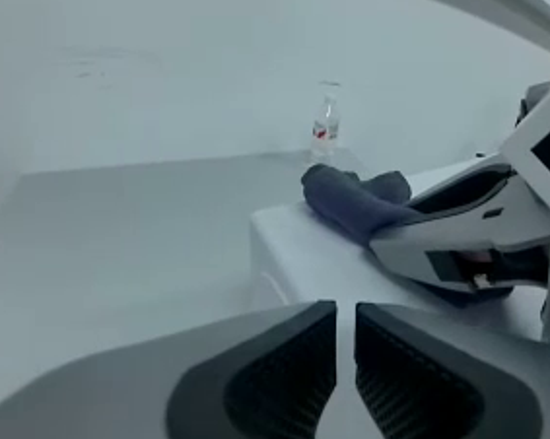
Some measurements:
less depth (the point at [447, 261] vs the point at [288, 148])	The point at [447, 261]
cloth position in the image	[350, 199]
